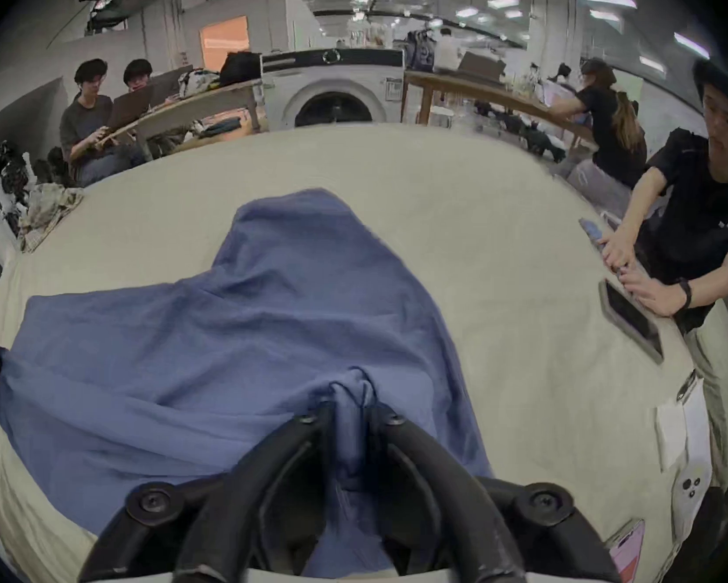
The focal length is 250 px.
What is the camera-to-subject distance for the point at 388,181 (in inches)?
14.16

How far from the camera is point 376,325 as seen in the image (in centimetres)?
17.1

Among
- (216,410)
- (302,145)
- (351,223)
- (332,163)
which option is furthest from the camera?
(302,145)

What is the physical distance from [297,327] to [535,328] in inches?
8.17

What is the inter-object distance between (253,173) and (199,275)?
0.291m

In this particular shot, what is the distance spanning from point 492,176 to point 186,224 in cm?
53.6

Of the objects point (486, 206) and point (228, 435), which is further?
point (486, 206)

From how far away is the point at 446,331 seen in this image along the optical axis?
175 millimetres

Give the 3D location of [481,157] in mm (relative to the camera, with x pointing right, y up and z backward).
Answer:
(279, 314, -496)

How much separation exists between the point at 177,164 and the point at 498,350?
2.640 ft

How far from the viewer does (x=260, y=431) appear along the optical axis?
4.45 inches

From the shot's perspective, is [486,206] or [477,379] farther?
[486,206]

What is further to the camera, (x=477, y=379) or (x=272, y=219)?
(x=272, y=219)

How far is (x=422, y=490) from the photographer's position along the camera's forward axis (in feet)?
0.170

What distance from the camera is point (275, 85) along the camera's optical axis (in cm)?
75.3

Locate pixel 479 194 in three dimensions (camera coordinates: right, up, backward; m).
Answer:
(0.185, 0.153, -0.353)

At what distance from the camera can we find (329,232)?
0.213 meters

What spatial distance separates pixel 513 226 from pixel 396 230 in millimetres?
175

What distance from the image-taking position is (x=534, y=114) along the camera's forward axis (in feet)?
2.635

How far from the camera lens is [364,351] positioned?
0.536 feet

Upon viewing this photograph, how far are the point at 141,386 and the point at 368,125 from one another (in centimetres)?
78.4

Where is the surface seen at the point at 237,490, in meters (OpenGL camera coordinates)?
(-0.033, -0.053, -0.047)

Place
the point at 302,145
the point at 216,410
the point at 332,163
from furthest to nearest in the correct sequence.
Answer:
the point at 302,145
the point at 332,163
the point at 216,410
